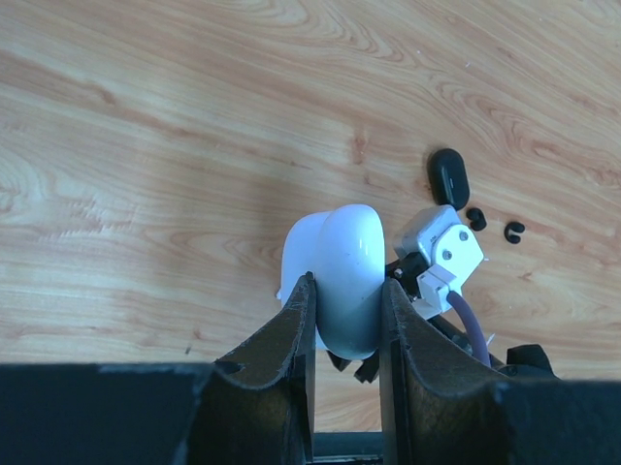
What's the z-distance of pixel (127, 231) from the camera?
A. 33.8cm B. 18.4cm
A. 33.8cm
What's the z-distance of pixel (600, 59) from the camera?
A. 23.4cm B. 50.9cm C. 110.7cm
B. 50.9cm
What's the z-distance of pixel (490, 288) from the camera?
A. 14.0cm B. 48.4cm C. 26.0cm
B. 48.4cm
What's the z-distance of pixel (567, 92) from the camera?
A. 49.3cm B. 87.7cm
A. 49.3cm
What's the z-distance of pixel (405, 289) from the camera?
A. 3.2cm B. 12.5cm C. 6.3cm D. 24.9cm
D. 24.9cm
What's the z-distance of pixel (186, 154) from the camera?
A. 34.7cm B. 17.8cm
A. 34.7cm
